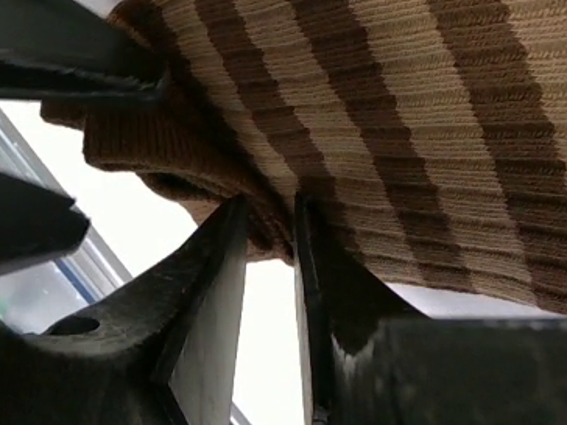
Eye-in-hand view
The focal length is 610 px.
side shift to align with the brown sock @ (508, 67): 36 mm to the right.
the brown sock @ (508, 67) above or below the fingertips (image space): Above.
